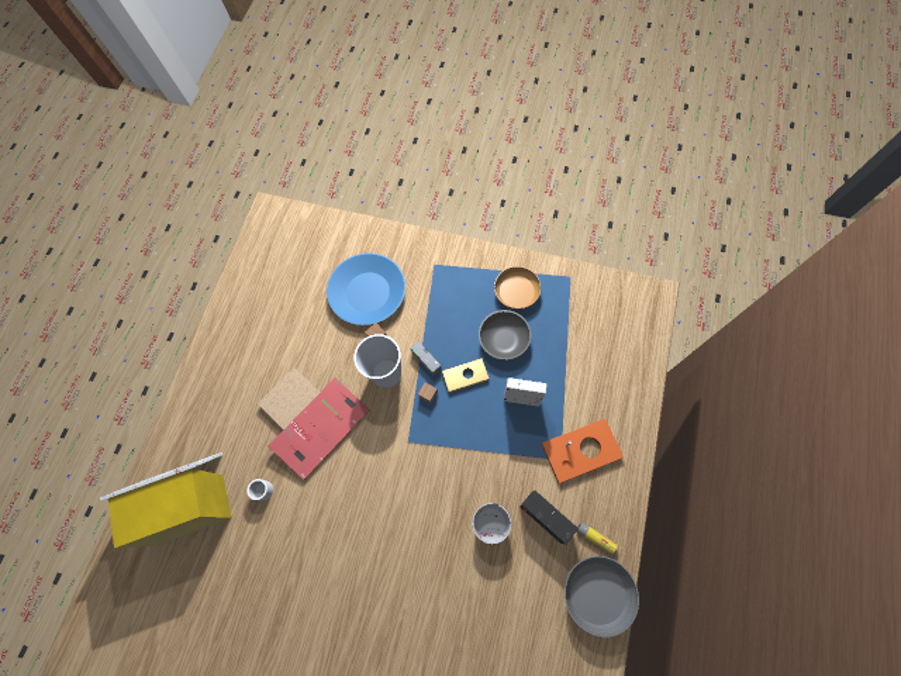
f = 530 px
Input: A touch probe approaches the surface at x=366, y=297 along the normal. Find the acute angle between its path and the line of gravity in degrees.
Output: 0 deg
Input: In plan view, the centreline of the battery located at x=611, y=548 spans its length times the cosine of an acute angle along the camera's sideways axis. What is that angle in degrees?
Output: 33 deg
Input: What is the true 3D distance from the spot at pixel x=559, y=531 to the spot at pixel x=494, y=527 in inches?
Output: 4.4 in
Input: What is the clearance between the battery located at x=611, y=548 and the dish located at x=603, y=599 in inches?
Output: 0.5 in
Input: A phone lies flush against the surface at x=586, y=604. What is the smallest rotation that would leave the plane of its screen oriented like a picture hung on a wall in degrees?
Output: 90 deg
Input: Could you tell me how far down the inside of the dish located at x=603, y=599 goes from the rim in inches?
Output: 1.1 in
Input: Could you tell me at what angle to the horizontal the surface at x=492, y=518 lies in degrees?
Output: 1 deg
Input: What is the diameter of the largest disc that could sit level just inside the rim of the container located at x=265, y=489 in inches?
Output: 1.1 in
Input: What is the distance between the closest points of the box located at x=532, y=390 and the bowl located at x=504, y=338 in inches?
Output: 2.1 in
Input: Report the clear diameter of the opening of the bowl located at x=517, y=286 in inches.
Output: 3.4 in
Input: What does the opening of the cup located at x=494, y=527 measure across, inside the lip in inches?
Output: 2.3 in
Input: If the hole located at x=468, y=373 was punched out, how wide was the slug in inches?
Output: 0.8 in
